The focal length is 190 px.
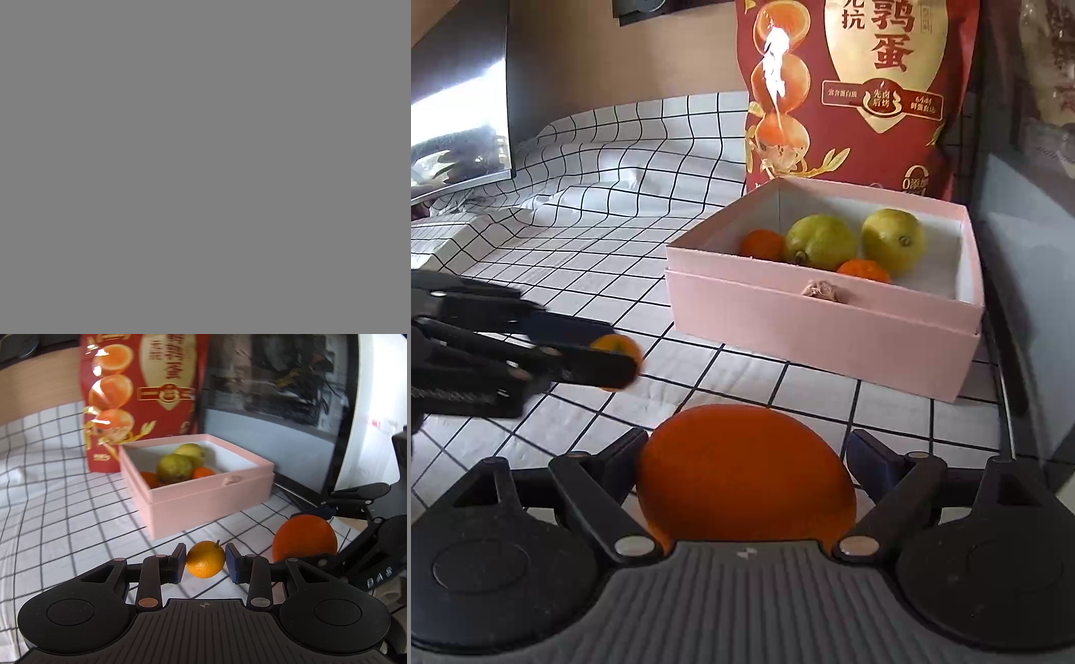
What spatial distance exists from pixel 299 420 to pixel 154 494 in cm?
31.2

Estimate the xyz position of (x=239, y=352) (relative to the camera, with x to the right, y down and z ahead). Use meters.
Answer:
(0.071, -0.299, 0.290)

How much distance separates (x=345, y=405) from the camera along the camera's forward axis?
19.1 cm

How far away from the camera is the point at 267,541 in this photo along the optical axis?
229 mm

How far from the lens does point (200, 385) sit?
360mm

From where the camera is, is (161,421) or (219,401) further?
(219,401)

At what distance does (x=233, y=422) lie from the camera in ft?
1.210

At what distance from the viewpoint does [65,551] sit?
0.601 ft

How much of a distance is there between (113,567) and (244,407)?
0.440 meters

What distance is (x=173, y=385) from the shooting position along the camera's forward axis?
32.2 centimetres

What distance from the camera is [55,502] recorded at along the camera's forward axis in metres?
0.264

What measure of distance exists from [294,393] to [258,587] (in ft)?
1.229

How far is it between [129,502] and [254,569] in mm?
247

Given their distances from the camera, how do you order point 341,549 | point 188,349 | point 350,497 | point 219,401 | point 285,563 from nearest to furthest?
point 285,563 → point 350,497 → point 341,549 → point 188,349 → point 219,401

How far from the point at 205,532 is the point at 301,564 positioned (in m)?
0.163

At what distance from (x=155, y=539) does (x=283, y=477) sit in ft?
0.741

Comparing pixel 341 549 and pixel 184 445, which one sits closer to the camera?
pixel 341 549

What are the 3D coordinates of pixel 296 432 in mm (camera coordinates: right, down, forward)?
(147, -110, 262)

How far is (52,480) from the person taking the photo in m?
0.300

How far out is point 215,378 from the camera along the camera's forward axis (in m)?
0.415

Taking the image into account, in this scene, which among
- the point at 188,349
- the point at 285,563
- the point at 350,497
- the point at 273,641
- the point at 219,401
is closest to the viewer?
the point at 273,641

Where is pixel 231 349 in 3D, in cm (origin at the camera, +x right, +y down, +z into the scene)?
(6.5, -35.6, 33.4)

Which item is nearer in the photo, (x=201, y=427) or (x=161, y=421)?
(x=161, y=421)
